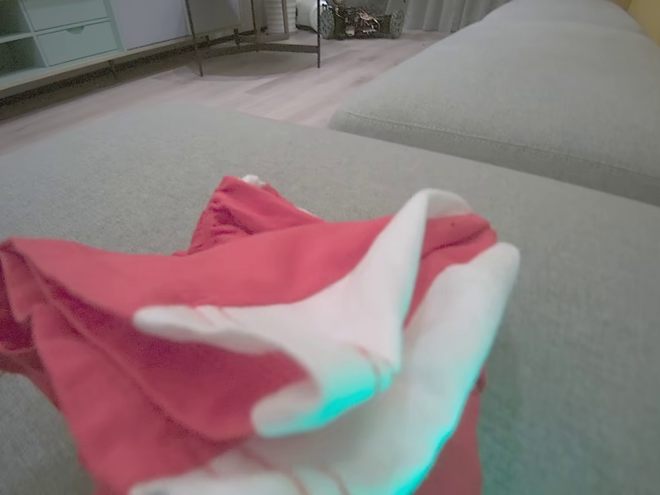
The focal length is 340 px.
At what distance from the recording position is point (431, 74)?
59.4 centimetres

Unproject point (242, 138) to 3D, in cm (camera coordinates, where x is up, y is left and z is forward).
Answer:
(11.0, 8.9, 34.6)

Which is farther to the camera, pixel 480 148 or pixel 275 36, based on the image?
pixel 275 36

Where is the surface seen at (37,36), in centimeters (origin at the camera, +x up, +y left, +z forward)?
(100.6, 137.7, 151.1)

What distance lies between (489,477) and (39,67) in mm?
2303

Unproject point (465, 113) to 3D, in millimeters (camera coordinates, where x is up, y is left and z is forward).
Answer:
(180, -182, 488)

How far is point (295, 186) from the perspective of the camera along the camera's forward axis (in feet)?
0.840

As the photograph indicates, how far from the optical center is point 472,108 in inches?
19.38

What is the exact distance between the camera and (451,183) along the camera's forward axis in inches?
10.57

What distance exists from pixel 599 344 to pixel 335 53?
109.50 inches

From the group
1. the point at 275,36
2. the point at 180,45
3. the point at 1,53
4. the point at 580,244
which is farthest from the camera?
the point at 275,36

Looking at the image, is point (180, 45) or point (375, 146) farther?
point (180, 45)

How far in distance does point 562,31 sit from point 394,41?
2239mm

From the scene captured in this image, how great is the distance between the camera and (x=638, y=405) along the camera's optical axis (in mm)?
126

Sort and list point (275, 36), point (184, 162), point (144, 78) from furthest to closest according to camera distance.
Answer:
point (275, 36), point (144, 78), point (184, 162)

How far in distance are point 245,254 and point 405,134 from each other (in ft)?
1.393

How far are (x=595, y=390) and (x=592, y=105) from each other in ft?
1.603

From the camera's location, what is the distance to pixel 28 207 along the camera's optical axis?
245 mm

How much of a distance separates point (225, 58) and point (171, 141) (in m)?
2.550

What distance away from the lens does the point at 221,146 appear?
12.79 inches

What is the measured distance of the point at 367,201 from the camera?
0.240m

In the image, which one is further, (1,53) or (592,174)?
(1,53)

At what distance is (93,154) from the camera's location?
1.058 ft
